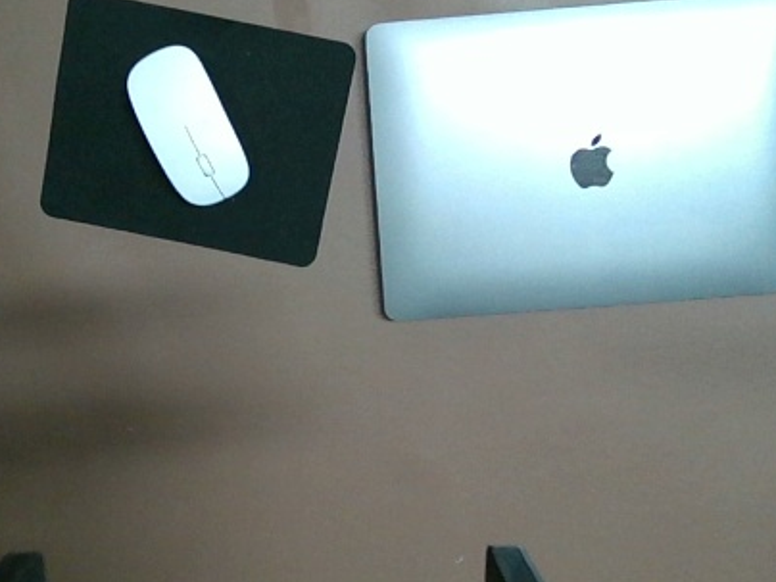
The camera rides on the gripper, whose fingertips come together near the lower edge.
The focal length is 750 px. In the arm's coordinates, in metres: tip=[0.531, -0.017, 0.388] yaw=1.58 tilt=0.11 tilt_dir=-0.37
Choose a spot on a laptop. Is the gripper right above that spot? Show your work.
Laptop: at (607, 152)
Going straight down, the gripper lands at: (325, 266)
Error right in the picture ≈ 0.200 m
Error up in the picture ≈ 0.078 m
Picture right, in the arm's axes = (cos(yaw), sin(yaw)) = (cos(1.58), sin(1.58)) = (-0.009, 1.000)
Picture up, in the arm's axes = (-sin(yaw), cos(yaw)) = (-1.000, -0.009)
Move = error right * picture right + error up * picture up = 0.200 * (-0.009, 1.000) + 0.078 * (-1.000, -0.009) = (-0.080, 0.199) m
New position = tip + move = (0.531, -0.017) + (-0.080, 0.199) = (0.451, 0.182) m
Distance to move = sqrt((-0.080)^2 + 0.199^2) = 0.214 m
Lined up (within 0.02 m)? 0.214 >= 0.02, so no
